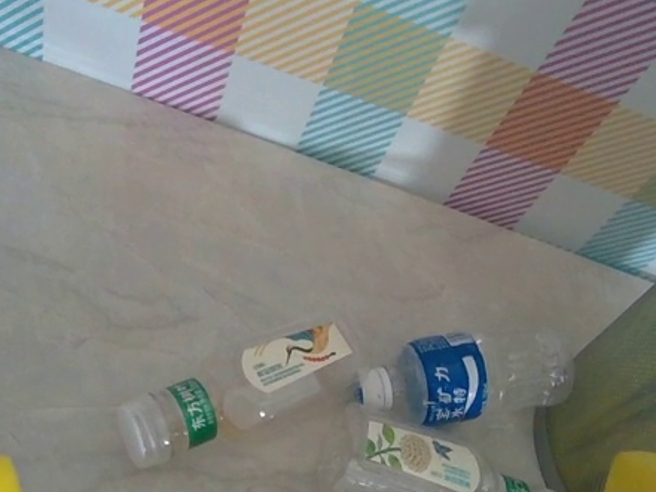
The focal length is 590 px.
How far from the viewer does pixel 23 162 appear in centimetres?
47.0

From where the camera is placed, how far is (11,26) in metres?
0.538

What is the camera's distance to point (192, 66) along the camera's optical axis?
55.6 cm

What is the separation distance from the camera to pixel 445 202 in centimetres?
65.3

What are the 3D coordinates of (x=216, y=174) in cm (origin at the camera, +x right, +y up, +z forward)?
(-10.4, 6.6, 54.4)

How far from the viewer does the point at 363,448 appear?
1.155 feet

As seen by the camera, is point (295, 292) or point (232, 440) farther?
point (295, 292)

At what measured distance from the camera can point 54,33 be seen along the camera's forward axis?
54.1cm

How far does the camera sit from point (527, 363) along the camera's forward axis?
1.420 feet

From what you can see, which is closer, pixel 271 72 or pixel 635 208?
pixel 271 72

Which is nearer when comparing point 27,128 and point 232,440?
point 232,440

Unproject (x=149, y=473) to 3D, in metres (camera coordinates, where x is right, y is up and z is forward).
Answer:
(-0.110, -0.140, 0.350)

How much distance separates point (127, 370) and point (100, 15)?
0.333 meters

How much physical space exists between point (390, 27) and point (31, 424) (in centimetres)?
41.9

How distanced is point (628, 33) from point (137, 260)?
45.3cm

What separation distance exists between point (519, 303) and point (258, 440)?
31.2 cm

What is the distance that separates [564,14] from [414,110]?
151 mm

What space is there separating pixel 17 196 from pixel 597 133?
0.527m

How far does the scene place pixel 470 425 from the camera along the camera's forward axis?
1.509 ft

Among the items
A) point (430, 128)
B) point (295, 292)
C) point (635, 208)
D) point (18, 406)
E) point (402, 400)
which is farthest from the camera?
point (635, 208)

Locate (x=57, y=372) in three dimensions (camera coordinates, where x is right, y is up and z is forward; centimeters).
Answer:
(-17.6, -8.2, 37.0)

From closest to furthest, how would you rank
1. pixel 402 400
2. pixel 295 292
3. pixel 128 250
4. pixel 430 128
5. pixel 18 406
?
pixel 18 406 < pixel 402 400 < pixel 128 250 < pixel 295 292 < pixel 430 128

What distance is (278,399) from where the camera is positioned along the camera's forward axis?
0.357 m
